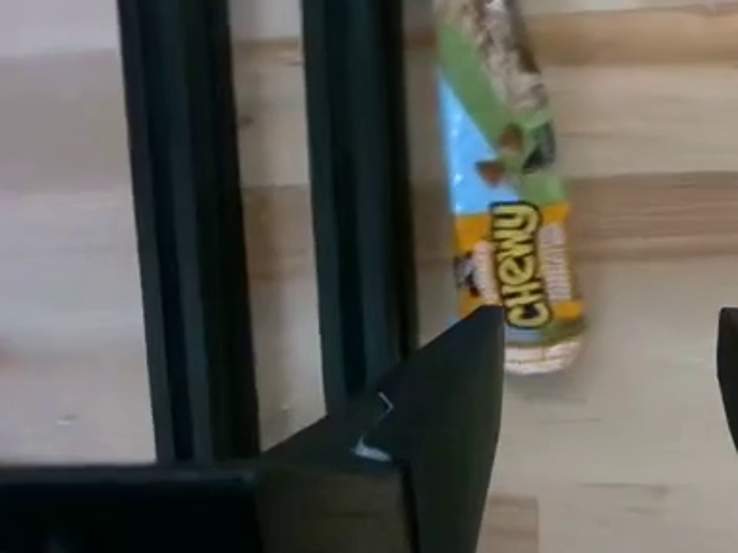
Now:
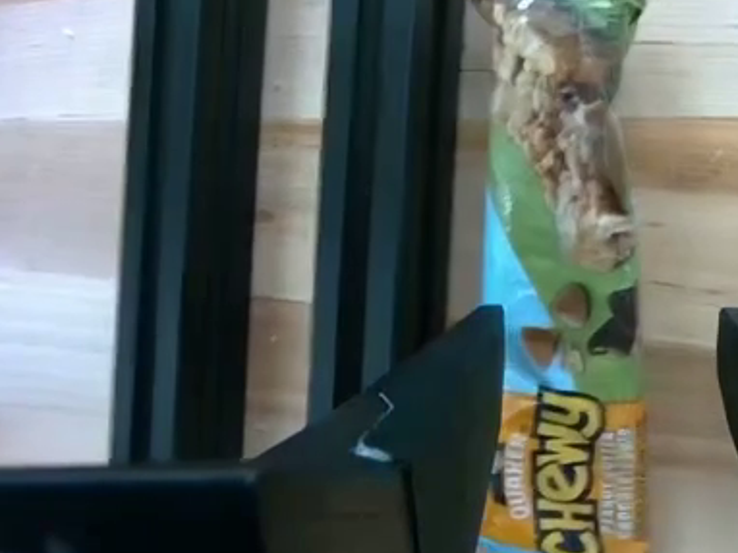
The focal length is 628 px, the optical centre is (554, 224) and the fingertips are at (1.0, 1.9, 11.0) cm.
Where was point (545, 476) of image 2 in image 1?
[504, 268]
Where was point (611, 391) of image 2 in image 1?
[542, 197]
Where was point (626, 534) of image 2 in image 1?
[566, 296]
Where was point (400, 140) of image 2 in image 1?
[365, 40]
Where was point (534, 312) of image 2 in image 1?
[482, 150]
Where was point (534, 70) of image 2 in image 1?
out of view
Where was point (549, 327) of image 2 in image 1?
[494, 159]
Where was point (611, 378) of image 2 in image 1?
[542, 187]
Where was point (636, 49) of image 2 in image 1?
out of view
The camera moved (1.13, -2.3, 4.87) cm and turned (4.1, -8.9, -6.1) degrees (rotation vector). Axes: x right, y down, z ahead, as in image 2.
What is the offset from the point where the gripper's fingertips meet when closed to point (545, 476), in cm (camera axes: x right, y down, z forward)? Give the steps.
Match in image 1: (504, 268)
Lens distortion: small
Without the rotation = (504, 268) rotated by (-4.1, 8.9, 6.1) degrees = (595, 313)
Shift in y = 313 - 476 = -163 px
Pixels from centre = 313 - 224 = 89 px
Depth = (focal length * move down - pixels from centre * move ahead) / shift = (628 * (-2.3) - 89 * 4.87) / (-163) = (-1444.4 - 433.43) / (-163) = -1877.83 / (-163) = 11.5 cm
Right of the camera = (x - centre x) * depth / focal length = (545 - 554) * 11.5 / 628 = -0.2 cm
Down from the camera = (y - centre y) * depth / focal length = (476 - 224) * 11.5 / 628 = 4.6 cm
From the fingertips = (right, down, depth) - fingertips = (-0.2, 4.6, 11.5) - (1.0, 1.9, 11.0) = (-1.2, 2.7, 0.5) cm
Between the fingers? no
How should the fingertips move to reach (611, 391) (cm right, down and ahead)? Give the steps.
Match in image 1: (542, 197)
Lens distortion: small
Without the rotation = (542, 197) rotated by (-4.1, 8.9, 6.1) degrees = (640, 246)
Shift in y = 246 - 391 = -145 px
Pixels from centre = 246 - 224 = 22 px
Depth = (focal length * move down - pixels from centre * move ahead) / shift = (628 * (-2.3) - 22 * 4.87) / (-145) = (-1444.4 - 107.14) / (-145) = -1551.54 / (-145) = 10.7 cm
Right of the camera = (x - centre x) * depth / focal length = (611 - 554) * 10.7 / 628 = 1.0 cm
Down from the camera = (y - centre y) * depth / focal length = (391 - 224) * 10.7 / 628 = 2.8 cm
From the fingertips = (right, down, depth) - fingertips = (1.0, 2.8, 10.7) - (1.0, 1.9, 11.0) = (0.0, 0.9, -0.3) cm
Between the fingers? yes
